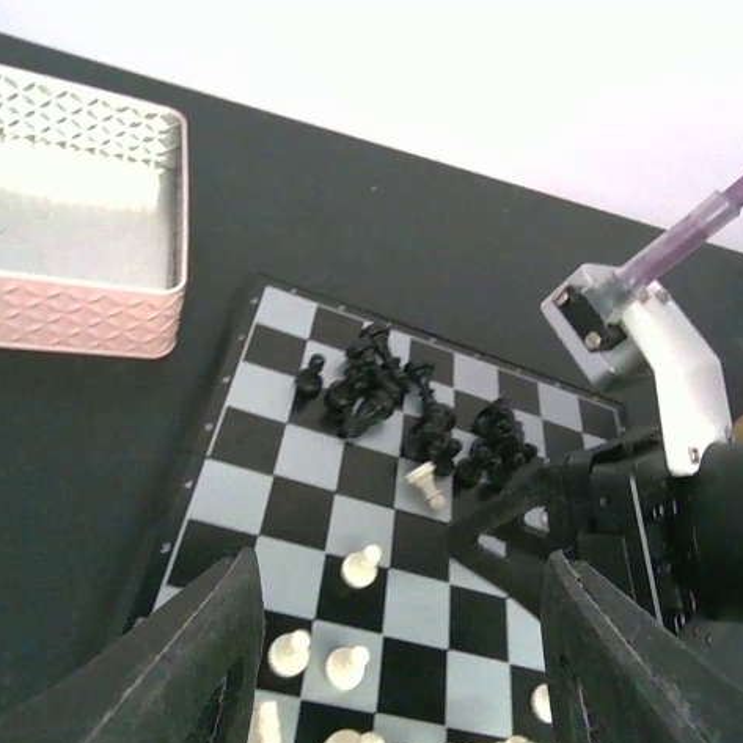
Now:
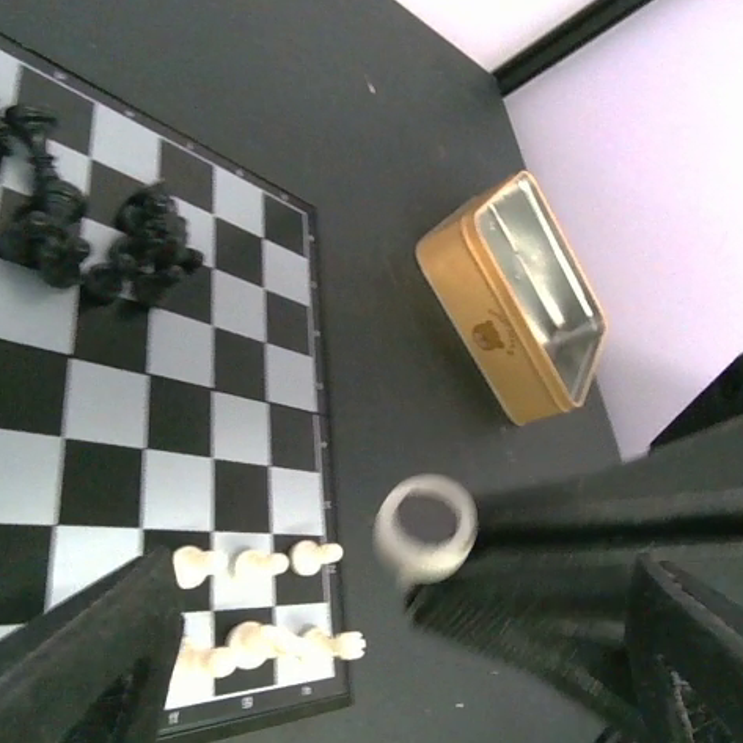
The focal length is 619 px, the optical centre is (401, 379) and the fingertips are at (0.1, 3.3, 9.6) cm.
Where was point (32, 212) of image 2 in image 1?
[424, 424]
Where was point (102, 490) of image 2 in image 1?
[479, 627]
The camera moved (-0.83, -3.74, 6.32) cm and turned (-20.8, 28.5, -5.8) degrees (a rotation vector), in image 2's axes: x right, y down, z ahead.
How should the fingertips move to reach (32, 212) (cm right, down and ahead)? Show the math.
Match in image 1: (424, 424)
Lens distortion: too large to triangulate
Depth ≈ 21.5 cm
Right of the camera ≈ -13.0 cm
Down from the camera ≈ -5.9 cm
From the fingertips = (right, down, depth) - fingertips = (-13.0, -5.9, 21.5) - (0.1, 3.3, 9.6) = (-13.1, -9.2, 11.9) cm
Between the fingers? no
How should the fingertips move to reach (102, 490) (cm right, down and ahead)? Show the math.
Match in image 1: (479, 627)
Lens distortion: small
Without the rotation = (479, 627) rotated by (20.8, -28.5, 5.8) degrees = (148, 385)
Disparity in y = 385 - 490 = -105 px
Pixels from centre = 385 - 379 = 6 px
Depth = (focal length * move down - pixels from centre * move ahead) / disparity = (619 * (-3.74) - 6 * 6.32) / (-105) = (-2315.06 - 37.92) / (-105) = -2352.98 / (-105) = 22.4 cm
Right of the camera = (x - centre x) * depth / focal length = (102 - 401) * 22.4 / 619 = -10.8 cm
Down from the camera = (y - centre y) * depth / focal length = (490 - 379) * 22.4 / 619 = 4.0 cm
From the fingertips = (right, down, depth) - fingertips = (-10.8, 4.0, 22.4) - (0.1, 3.3, 9.6) = (-10.9, 0.7, 12.8) cm
Between the fingers? no
